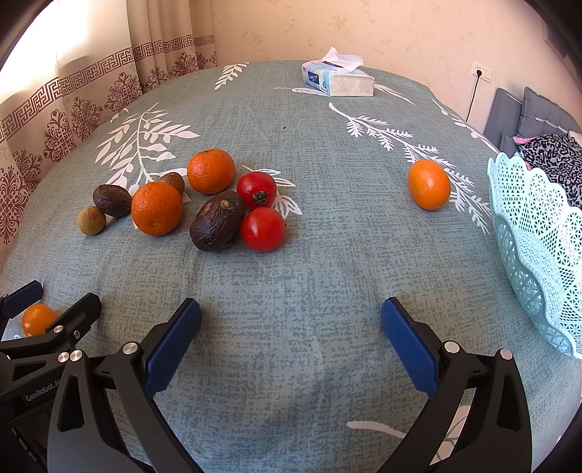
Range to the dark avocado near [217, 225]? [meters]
The depth is 0.121 meters.
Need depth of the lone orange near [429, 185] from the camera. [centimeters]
Maybe 14.0 centimeters.
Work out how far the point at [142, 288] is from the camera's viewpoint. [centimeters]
Roughly 11.7 centimeters.
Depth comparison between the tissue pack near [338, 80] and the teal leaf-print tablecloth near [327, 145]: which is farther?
That's the tissue pack.
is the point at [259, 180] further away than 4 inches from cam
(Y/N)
Y
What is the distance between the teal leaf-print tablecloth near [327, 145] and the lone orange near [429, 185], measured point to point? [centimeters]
It's about 11.3 centimeters.
